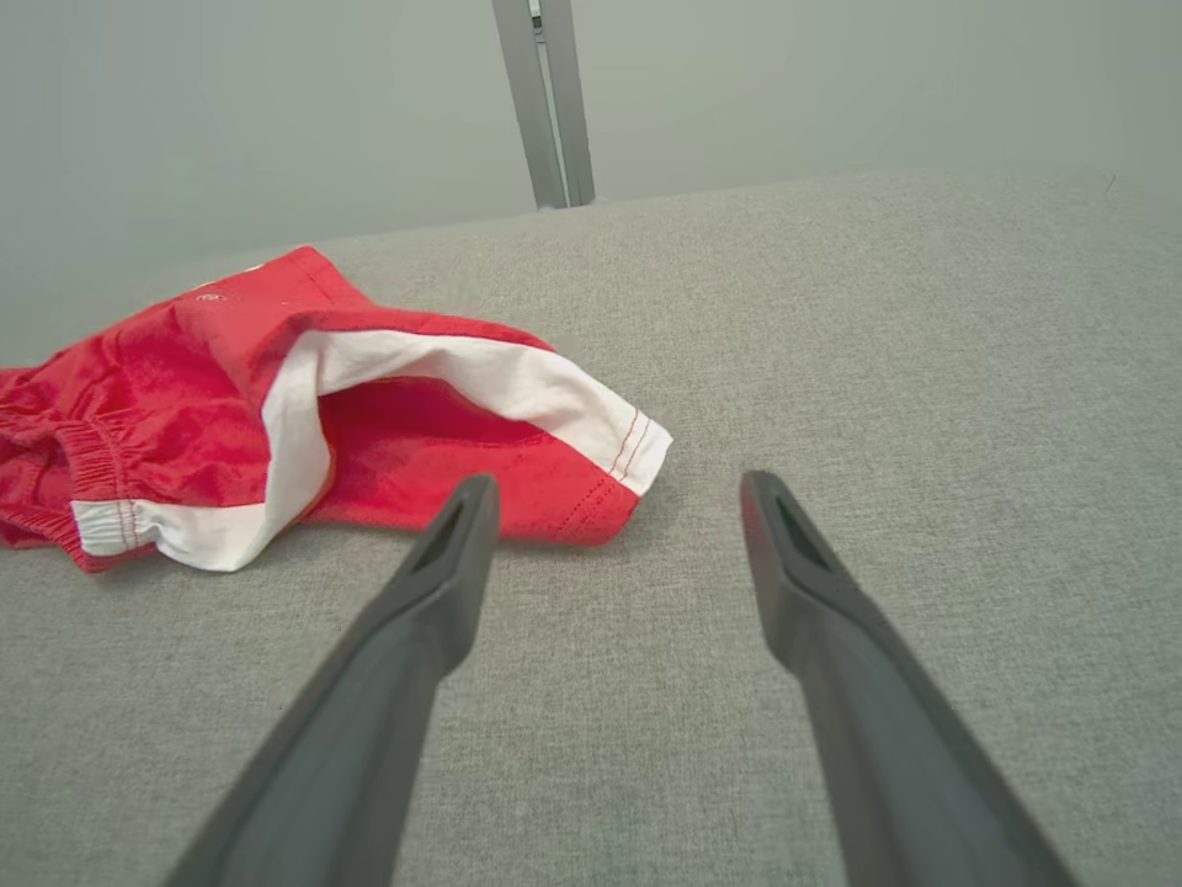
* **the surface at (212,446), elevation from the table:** 2.9 cm
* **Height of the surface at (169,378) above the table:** 2.4 cm
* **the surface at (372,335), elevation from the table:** 8.0 cm
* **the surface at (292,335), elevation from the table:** 8.5 cm
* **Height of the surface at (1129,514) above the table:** 0.0 cm
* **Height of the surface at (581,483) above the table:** 3.0 cm
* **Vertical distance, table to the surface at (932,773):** 13.7 cm
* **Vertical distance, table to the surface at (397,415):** 3.7 cm
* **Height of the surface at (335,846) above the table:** 14.6 cm
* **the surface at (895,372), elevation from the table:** 0.0 cm
